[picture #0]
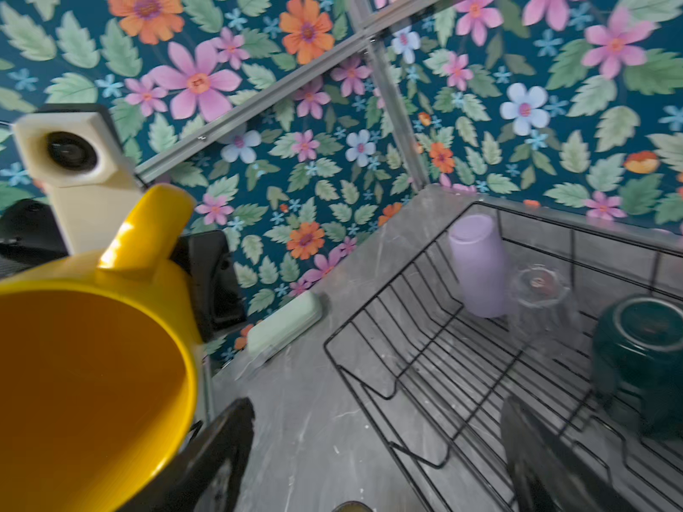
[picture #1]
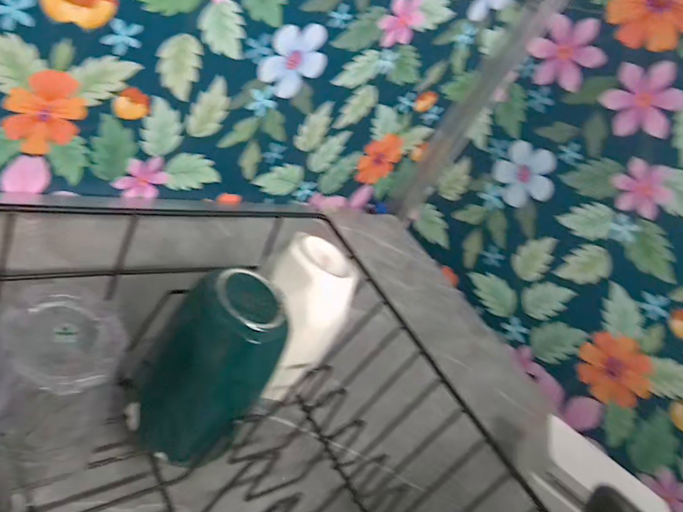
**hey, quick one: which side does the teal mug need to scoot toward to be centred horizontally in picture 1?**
right

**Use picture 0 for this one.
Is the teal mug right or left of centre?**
right

